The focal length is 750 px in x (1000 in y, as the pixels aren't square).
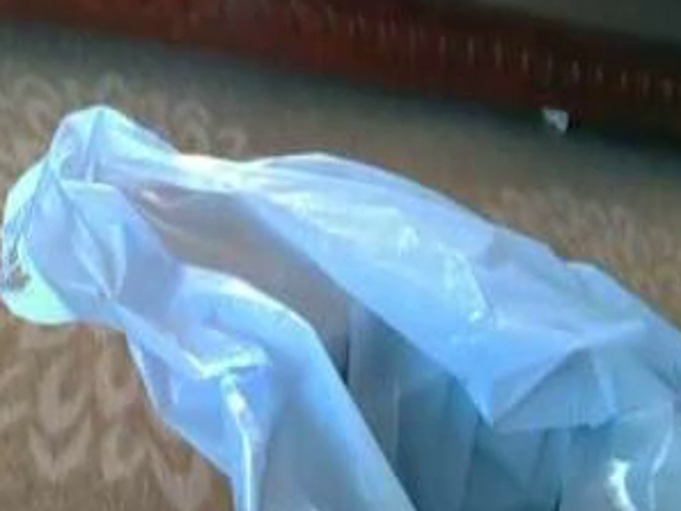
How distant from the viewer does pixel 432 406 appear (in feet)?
0.91

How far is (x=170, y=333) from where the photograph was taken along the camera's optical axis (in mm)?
234

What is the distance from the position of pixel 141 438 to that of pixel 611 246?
2.166 ft

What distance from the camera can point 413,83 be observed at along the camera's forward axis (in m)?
0.90

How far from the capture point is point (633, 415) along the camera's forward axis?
0.29 m

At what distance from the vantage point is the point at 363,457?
22.2cm

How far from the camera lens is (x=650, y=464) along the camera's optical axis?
0.911ft

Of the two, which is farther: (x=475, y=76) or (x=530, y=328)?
(x=475, y=76)

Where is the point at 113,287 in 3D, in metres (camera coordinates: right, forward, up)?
(-0.073, 0.233, -0.008)

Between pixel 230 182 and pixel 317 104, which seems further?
pixel 317 104

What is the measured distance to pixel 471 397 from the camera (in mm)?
276

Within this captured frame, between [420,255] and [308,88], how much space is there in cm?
72.6

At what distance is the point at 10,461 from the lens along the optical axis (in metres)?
0.49

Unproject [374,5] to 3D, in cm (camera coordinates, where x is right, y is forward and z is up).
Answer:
(3.4, 83.4, 20.1)

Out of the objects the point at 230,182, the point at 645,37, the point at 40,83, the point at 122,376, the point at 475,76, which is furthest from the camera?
the point at 645,37

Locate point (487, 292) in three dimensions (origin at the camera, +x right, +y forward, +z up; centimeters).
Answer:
(5.1, 28.1, -1.0)

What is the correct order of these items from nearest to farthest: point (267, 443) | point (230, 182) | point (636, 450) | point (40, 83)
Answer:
point (267, 443)
point (230, 182)
point (636, 450)
point (40, 83)

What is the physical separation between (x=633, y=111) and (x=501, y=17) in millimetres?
262

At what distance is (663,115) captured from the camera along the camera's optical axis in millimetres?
1107

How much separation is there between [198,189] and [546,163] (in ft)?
2.94

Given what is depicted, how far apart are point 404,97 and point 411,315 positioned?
0.82 m

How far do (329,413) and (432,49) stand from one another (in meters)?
0.70
